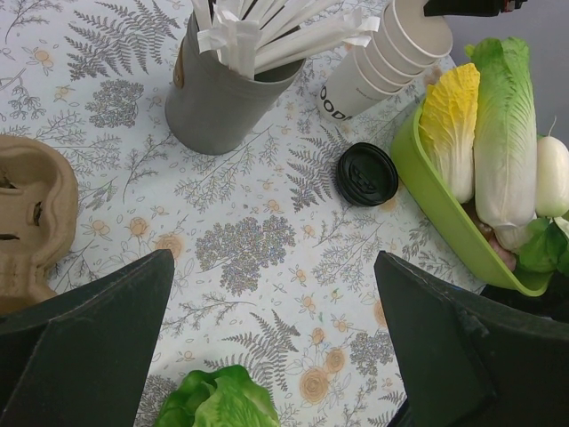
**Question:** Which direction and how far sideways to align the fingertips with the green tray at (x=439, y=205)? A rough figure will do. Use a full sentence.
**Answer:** The off-center distance of the green tray at (x=439, y=205) from the gripper centerline is 24 centimetres right.

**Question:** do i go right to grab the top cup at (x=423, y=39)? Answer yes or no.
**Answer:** Yes

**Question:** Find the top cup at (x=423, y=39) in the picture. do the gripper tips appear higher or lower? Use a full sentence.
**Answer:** The gripper tips are lower in the picture.

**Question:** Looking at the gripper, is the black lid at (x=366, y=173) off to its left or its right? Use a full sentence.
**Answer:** The black lid at (x=366, y=173) is positioned to the gripper's right.

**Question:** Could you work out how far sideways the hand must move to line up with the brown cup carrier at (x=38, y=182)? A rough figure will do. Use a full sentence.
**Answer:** For the fingers to line up with the brown cup carrier at (x=38, y=182), the hand should shift 21 centimetres left.

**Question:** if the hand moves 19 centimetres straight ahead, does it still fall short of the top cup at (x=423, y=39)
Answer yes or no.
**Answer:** Yes

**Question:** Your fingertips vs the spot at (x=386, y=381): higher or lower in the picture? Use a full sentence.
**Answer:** The fingertips are higher in the picture.

